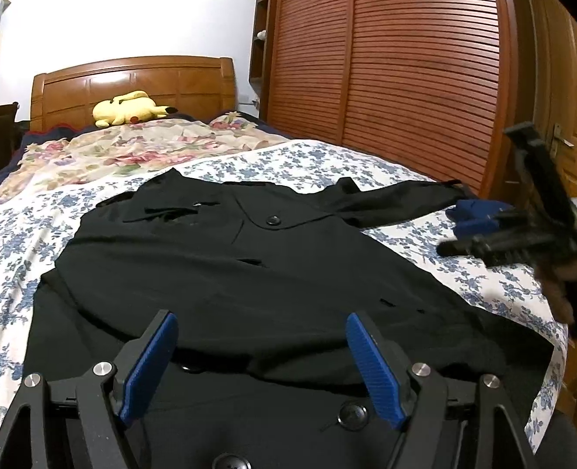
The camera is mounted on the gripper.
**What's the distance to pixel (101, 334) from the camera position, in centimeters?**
18.7 centimeters

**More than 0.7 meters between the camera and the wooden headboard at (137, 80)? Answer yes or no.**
yes

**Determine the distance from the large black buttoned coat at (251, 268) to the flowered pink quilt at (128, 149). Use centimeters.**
96.2 centimeters

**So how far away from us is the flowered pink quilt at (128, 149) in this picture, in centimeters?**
93.6 centimeters

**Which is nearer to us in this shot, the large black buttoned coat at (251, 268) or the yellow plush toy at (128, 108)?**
the large black buttoned coat

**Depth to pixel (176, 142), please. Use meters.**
1.088 meters

